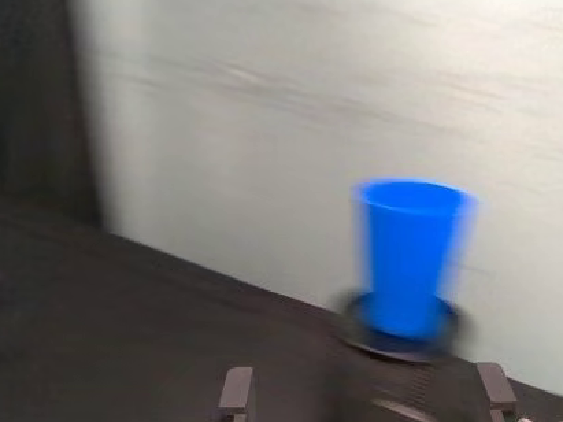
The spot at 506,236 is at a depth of 68.5 cm.
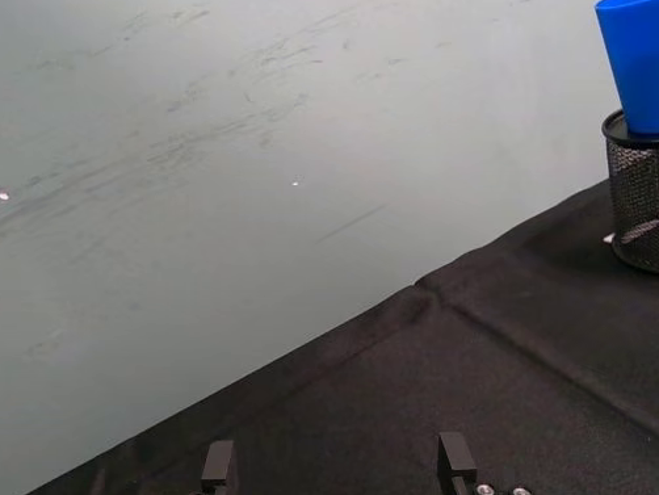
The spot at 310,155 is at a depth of 68.2 cm.
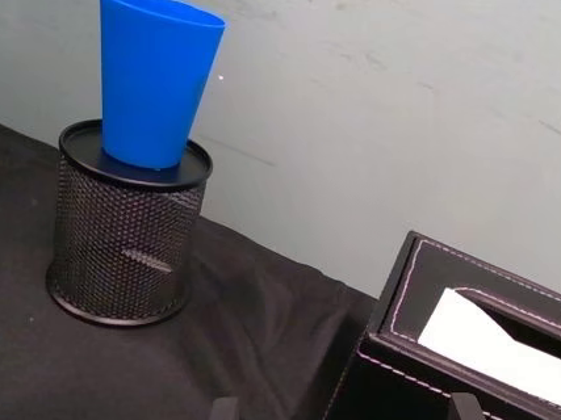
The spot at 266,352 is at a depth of 32.4 cm.
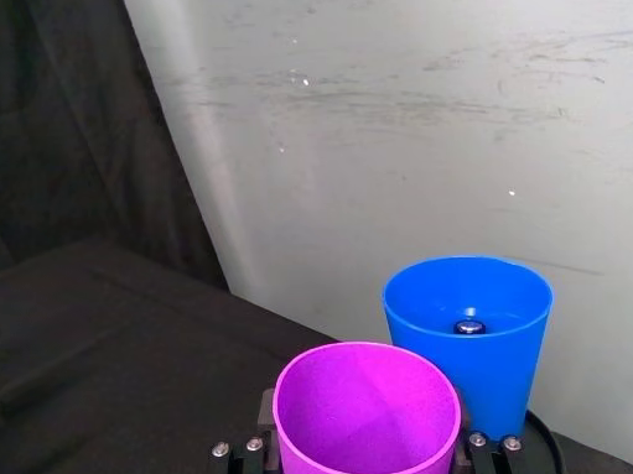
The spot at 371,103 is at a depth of 66.8 cm.
